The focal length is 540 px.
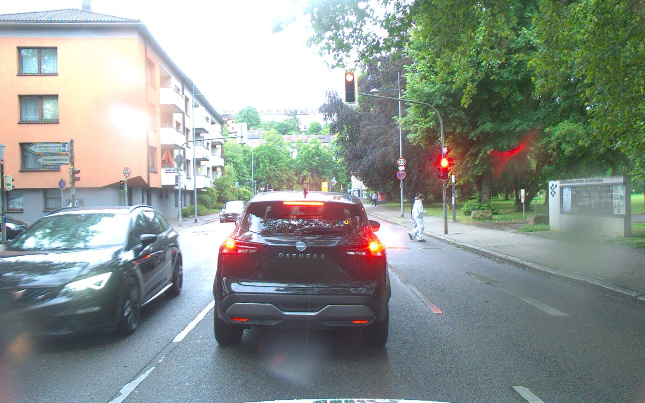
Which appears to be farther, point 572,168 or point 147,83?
point 147,83

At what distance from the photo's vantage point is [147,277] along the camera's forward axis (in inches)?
263

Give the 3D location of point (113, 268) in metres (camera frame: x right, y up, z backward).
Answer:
(-2.47, -0.76, -6.23)

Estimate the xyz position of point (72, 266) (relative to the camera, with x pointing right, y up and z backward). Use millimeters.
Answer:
(-2798, -708, -5932)

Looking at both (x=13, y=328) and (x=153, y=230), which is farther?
(x=153, y=230)

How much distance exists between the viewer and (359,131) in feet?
199

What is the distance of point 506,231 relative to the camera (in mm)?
22156

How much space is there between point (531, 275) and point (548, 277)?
0.45m

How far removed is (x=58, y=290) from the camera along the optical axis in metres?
5.90

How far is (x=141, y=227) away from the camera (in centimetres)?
741

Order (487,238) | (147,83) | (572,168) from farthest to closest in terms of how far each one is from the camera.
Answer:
(147,83), (572,168), (487,238)

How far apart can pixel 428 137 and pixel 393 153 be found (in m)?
9.73

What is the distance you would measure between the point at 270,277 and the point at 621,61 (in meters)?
12.9

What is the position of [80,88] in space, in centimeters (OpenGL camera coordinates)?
(-1512, 639, -3310)

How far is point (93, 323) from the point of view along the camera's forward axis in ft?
19.3

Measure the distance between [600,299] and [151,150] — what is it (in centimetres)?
3389

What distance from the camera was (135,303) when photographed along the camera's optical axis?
250 inches

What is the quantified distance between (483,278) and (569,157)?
75.8 feet

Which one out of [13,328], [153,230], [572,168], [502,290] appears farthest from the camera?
[572,168]

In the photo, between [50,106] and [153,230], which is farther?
[50,106]

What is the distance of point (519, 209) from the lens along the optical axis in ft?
120

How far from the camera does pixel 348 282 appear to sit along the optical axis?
16.8 feet

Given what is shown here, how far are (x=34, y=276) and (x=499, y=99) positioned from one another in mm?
30653
